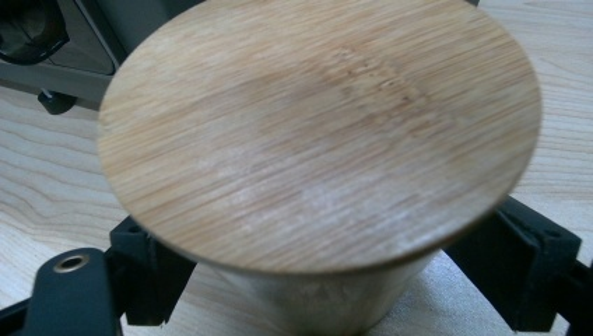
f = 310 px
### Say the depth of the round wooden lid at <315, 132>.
Close to 0.041 m.

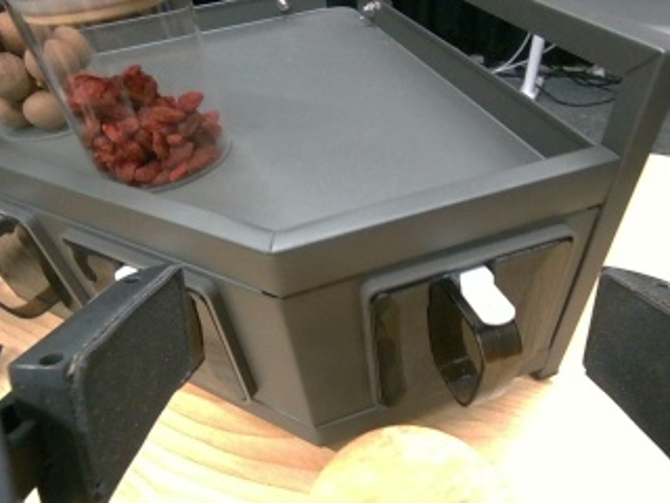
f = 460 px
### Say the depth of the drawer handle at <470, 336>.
Close to 0.173 m.

